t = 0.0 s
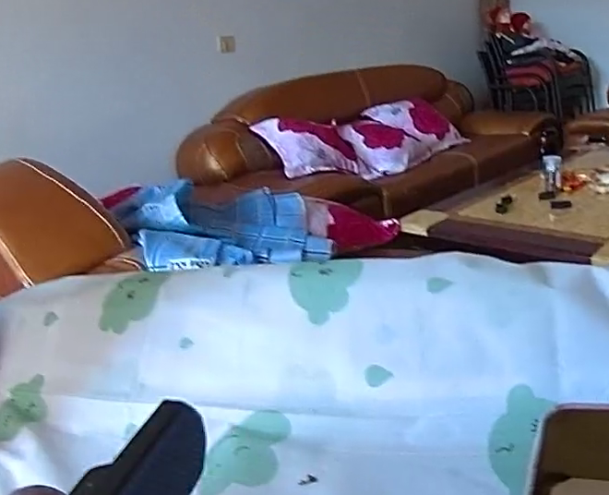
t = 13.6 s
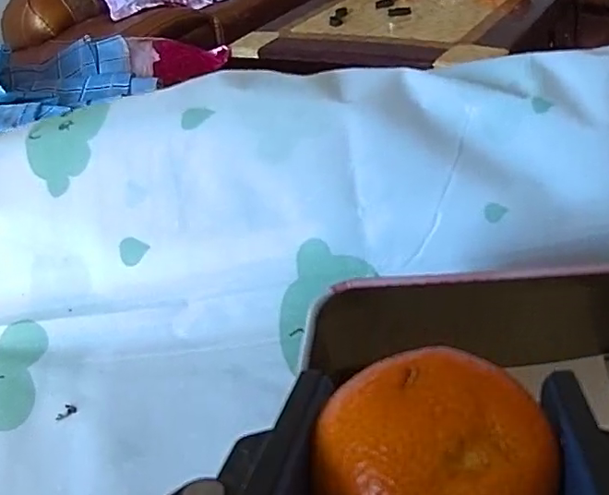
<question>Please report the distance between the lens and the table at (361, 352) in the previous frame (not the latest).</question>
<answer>1.0 feet.</answer>
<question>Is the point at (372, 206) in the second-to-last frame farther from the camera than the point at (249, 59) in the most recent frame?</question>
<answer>Yes.</answer>
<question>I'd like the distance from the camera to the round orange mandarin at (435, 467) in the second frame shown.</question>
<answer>0.3 feet.</answer>
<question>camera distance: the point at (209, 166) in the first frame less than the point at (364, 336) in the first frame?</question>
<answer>No.</answer>
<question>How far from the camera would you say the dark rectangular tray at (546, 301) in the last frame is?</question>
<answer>0.5 feet.</answer>
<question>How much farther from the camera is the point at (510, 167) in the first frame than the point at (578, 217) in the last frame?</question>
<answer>8.8 feet.</answer>
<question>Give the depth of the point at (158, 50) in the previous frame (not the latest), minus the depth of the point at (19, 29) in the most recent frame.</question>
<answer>1.6 feet.</answer>
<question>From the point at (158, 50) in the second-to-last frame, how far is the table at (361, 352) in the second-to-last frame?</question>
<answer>8.6 feet.</answer>
